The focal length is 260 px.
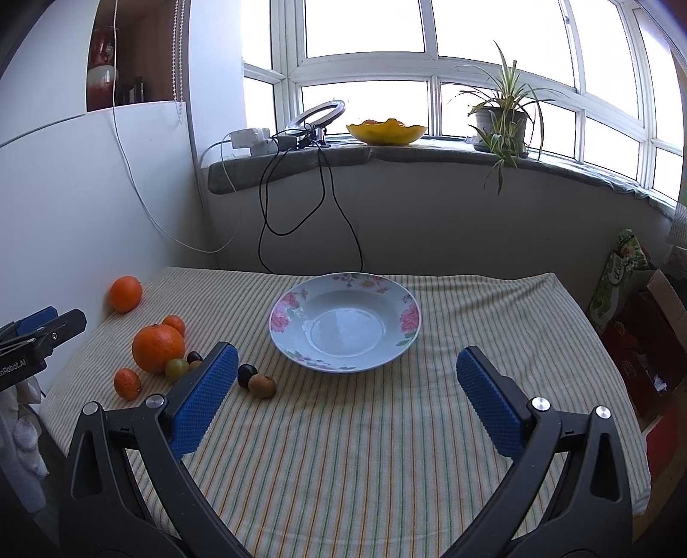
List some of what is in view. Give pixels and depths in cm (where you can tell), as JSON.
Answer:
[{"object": "potted plant", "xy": [502, 120], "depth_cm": 35.6}, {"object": "yellow bowl", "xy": [386, 130], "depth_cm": 49.5}, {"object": "bag", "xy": [618, 274]}, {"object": "dark plum", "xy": [247, 374], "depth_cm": 24.9}, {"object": "green plum", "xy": [177, 368], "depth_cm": 24.0}, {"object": "floral plate", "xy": [344, 328], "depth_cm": 32.4}]

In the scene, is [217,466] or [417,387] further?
[417,387]

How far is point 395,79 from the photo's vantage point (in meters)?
0.996

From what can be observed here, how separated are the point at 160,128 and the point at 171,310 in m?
0.431

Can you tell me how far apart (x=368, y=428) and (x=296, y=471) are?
7.5 centimetres

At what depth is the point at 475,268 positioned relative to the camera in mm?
598

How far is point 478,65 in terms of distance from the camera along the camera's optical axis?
866 mm

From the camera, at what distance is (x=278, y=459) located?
7.13 inches

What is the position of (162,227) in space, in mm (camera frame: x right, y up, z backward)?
(-428, 104, -508)

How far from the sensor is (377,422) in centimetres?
21.1

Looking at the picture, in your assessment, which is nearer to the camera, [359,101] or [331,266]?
[331,266]

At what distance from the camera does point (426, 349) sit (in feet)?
0.944

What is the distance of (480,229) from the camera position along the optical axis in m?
0.548

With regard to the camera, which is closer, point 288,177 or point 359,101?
point 288,177

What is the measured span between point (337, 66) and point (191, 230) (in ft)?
3.361

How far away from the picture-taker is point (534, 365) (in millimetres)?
239

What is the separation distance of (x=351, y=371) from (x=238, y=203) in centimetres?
53.8

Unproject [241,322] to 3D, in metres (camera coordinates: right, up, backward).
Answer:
(-0.147, -0.072, -0.349)
